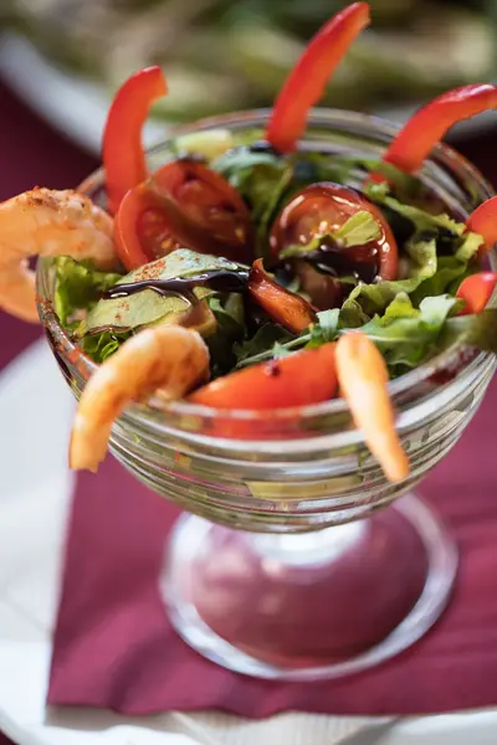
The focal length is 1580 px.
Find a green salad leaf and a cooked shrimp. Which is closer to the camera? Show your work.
Green salad leaf: pixel (152, 299), depth: about 38.3 cm
Cooked shrimp: pixel (370, 401), depth: about 33.8 cm
Comparison: 33.8 < 38.3
Closer: cooked shrimp
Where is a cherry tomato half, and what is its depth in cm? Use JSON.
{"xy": [275, 383], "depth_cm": 35.7}
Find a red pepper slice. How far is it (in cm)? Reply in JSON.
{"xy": [129, 133], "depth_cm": 42.0}
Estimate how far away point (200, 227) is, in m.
0.42
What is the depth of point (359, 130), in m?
0.46
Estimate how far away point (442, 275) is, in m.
0.40
